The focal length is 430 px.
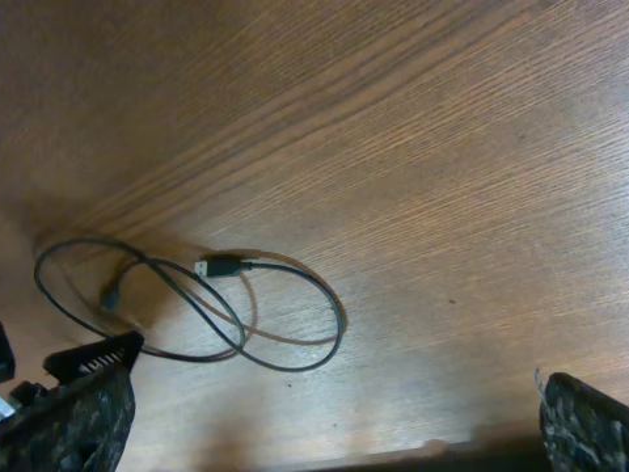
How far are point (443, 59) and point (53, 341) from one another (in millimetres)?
479

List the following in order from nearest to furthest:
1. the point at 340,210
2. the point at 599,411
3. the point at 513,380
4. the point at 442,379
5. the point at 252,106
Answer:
the point at 599,411
the point at 252,106
the point at 340,210
the point at 513,380
the point at 442,379

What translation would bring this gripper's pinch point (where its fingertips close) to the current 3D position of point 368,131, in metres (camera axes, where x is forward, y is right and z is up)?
(0.149, 0.026, 0.095)

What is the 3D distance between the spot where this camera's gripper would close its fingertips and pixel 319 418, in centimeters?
34.9

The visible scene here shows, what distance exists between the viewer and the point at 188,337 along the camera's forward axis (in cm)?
40.0

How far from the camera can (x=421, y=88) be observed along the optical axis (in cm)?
22.2

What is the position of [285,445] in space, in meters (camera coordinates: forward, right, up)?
(0.456, -0.031, -0.223)

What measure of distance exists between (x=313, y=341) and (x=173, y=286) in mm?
127

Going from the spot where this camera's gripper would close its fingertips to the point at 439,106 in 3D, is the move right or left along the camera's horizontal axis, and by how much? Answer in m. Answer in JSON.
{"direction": "right", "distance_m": 0.062}

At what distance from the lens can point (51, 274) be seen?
16.06 inches

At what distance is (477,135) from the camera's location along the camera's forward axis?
0.226 meters

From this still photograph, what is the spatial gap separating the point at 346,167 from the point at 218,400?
305mm

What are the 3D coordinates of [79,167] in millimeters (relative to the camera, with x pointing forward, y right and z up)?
(325, -174, 51)

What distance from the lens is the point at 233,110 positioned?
0.262 meters

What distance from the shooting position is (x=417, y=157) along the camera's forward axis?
0.796 ft

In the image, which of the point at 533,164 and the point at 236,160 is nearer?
the point at 533,164

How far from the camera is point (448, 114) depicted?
22.5cm

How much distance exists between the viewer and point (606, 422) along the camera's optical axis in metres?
0.070

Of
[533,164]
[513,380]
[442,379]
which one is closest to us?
[533,164]

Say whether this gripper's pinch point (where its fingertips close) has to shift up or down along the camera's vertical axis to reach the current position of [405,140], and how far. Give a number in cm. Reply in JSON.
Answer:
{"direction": "up", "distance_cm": 8.9}

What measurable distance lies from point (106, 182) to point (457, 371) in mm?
303

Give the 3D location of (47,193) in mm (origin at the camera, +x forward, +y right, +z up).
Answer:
(350, -212, 34)

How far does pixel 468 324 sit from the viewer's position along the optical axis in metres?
0.298

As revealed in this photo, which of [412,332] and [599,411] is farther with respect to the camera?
[412,332]

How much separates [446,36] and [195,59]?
142 millimetres

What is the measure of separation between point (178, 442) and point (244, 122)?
16.82 inches

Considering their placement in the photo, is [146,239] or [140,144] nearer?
[140,144]
